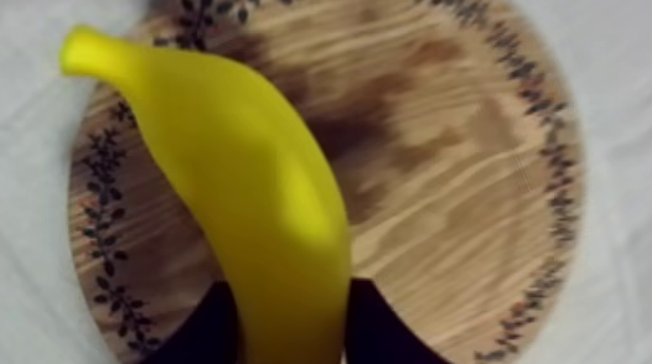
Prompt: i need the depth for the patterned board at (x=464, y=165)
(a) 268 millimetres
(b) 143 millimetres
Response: a

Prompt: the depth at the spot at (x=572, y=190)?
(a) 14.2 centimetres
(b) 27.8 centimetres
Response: b

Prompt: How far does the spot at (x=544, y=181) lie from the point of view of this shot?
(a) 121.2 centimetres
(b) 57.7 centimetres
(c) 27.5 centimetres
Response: c

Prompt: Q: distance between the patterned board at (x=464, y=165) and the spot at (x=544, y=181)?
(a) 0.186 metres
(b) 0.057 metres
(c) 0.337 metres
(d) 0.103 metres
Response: b

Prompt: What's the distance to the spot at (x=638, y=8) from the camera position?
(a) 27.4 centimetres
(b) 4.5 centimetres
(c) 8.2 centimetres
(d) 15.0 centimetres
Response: a

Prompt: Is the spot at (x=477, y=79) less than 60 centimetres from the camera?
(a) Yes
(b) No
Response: a

